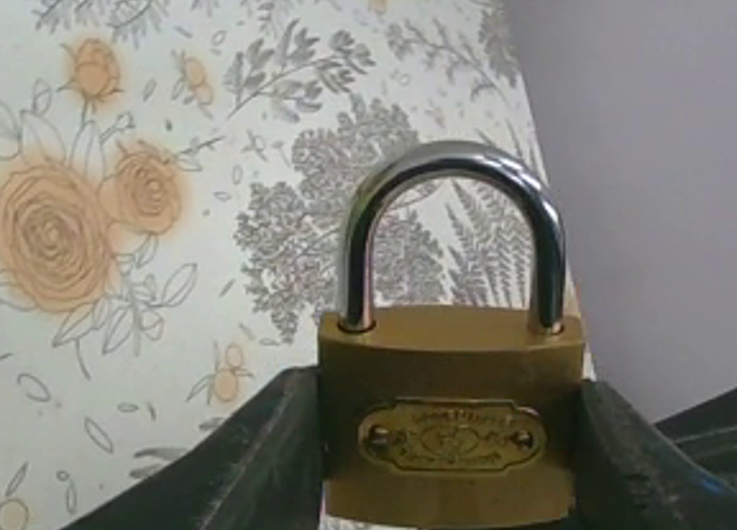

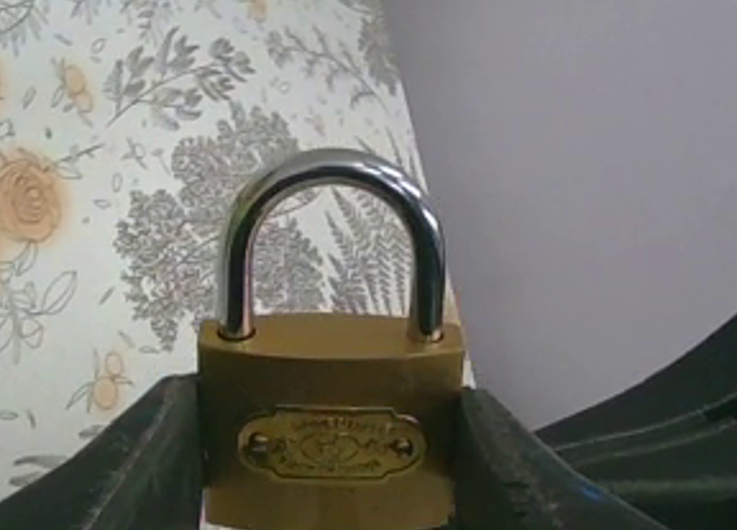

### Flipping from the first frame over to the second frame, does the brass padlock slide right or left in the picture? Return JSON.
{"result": "left"}

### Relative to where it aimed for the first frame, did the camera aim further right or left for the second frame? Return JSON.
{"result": "right"}

